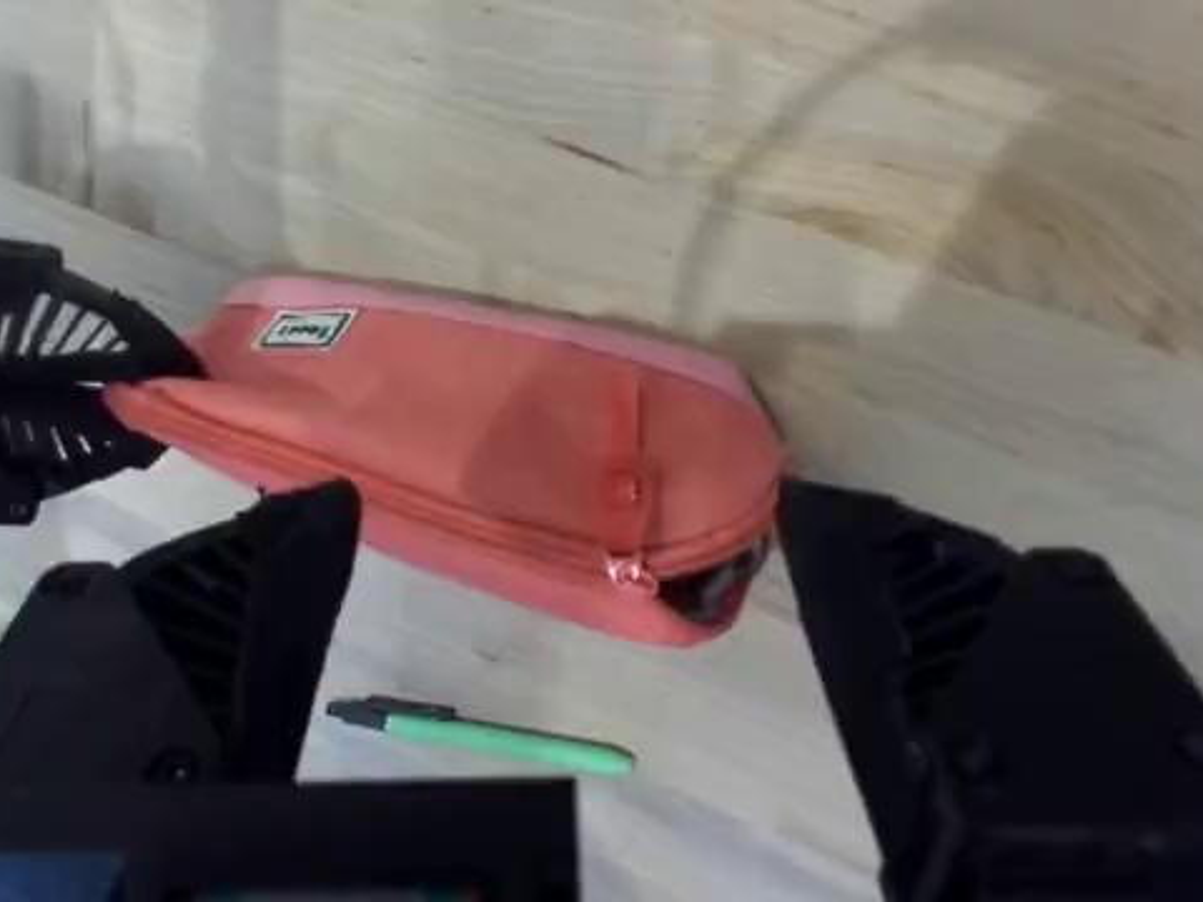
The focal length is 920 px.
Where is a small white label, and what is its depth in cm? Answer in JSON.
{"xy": [304, 329], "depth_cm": 32.5}
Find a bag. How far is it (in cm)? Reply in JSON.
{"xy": [555, 447], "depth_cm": 27.8}
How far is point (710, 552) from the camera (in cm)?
26.0
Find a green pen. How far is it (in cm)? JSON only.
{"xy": [419, 722], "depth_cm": 40.7}
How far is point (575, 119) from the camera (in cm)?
31.2
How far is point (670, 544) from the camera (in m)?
0.26
